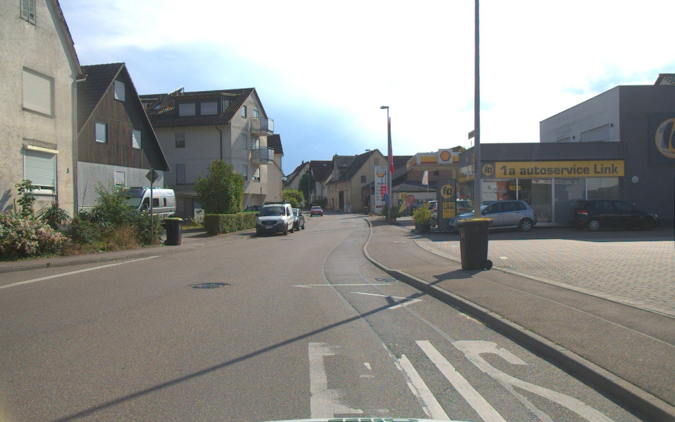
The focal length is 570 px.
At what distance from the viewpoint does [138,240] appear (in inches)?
830

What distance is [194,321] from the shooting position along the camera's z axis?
7.55 meters

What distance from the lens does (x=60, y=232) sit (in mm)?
17081

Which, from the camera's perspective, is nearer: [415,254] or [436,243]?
[415,254]

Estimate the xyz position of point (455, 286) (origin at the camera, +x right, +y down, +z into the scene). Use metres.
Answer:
(1.95, 1.30, 9.85)

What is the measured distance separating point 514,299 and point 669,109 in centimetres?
2592

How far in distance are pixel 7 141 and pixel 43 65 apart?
3406mm

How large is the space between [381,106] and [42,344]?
3730cm

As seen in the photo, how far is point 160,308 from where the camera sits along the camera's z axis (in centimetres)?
856

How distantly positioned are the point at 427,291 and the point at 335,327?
3330mm

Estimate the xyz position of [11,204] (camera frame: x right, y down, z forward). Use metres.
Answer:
(-10.87, -0.09, 18.63)

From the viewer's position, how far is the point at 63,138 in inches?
858

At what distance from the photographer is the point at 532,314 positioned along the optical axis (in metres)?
7.31

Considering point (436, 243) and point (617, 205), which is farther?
point (617, 205)

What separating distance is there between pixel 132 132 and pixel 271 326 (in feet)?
111

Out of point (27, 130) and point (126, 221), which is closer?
point (27, 130)

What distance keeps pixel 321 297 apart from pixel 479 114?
239 inches

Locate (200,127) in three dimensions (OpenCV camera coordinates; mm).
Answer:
(-12943, -6973, 51748)

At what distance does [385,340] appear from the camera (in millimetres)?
6516

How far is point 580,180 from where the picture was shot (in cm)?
2938

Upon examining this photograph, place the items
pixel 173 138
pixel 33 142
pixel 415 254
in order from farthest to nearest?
1. pixel 173 138
2. pixel 33 142
3. pixel 415 254

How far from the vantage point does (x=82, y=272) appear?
44.8 feet

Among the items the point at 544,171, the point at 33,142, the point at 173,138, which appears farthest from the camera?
the point at 173,138
